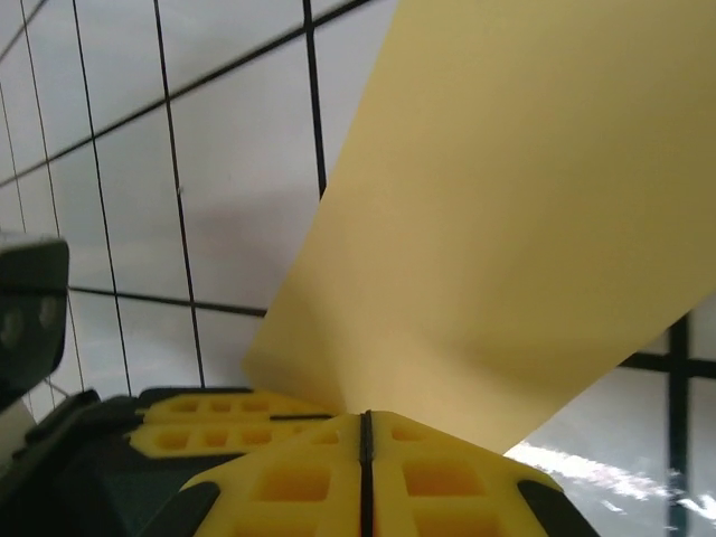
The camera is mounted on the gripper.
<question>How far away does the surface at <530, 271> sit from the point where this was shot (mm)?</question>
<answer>Maybe 109 mm.</answer>
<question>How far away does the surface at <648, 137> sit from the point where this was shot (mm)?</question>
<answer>Maybe 89 mm.</answer>
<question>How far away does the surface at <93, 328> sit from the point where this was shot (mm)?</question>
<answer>Maybe 326 mm.</answer>
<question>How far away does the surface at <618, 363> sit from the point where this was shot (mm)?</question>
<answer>Maybe 99 mm.</answer>
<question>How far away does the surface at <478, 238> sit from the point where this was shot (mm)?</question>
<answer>Maybe 117 mm.</answer>
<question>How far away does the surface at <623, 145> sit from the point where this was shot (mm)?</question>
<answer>Maybe 92 mm.</answer>
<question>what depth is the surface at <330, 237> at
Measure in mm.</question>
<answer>Approximately 152 mm.</answer>
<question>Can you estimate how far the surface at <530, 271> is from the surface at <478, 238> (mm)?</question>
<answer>16 mm</answer>
